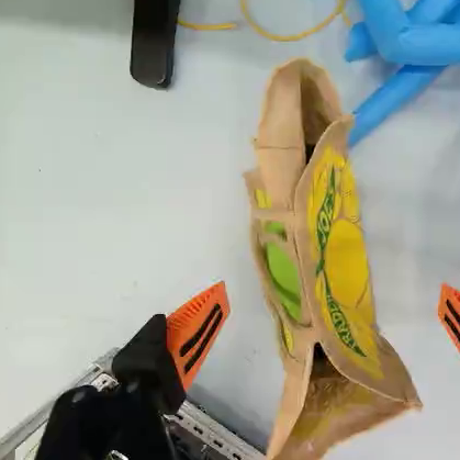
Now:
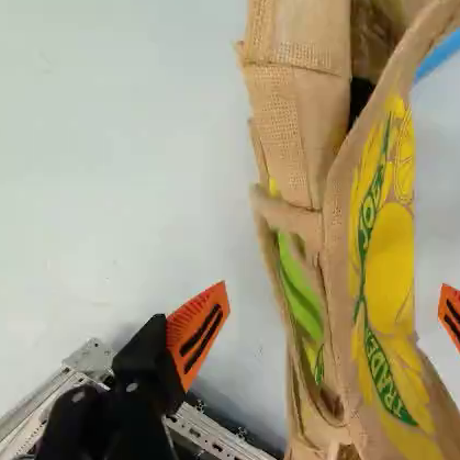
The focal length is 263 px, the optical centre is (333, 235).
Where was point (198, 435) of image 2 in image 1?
[201, 432]
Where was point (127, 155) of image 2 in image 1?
[155, 202]
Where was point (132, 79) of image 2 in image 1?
[162, 151]
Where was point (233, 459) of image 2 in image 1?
[232, 454]
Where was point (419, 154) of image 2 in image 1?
[363, 191]
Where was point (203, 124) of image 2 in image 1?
[212, 179]
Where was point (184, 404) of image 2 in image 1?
[189, 405]
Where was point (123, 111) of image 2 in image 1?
[154, 172]
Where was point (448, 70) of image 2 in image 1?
[374, 138]
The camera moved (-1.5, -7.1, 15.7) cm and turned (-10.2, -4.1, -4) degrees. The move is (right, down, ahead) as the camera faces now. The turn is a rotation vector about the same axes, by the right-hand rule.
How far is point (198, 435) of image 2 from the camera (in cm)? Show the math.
In image 1: (201, 432)
Lens distortion: small
Without the rotation = (201, 432) rotated by (10.2, 4.1, 4) degrees = (226, 355)
Disparity in y = 355 - 435 = -80 px
Pixels from centre = 355 - 235 = 120 px
Depth = (focal length · move down - pixels from centre · move ahead) / disparity = (263 · (-7.1) - 120 · 15.7) / (-80) = (-1867.3 - 1884) / (-80) = -3751.3 / (-80) = 46.9 cm
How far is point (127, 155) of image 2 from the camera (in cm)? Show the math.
In image 1: (155, 202)
Lens distortion: small
Without the rotation = (155, 202) rotated by (10.2, 4.1, 4) degrees = (179, 144)
Disparity in x = 179 - 127 = 52 px
Pixels from centre = 179 - 333 = -154 px
Depth = (focal length · move right - pixels from centre · move ahead) / disparity = (263 · (-1.5) - (-154) · 15.7) / 52 = (-394.5 - (-2417.8)) / 52 = 2023.3 / 52 = 38.9 cm
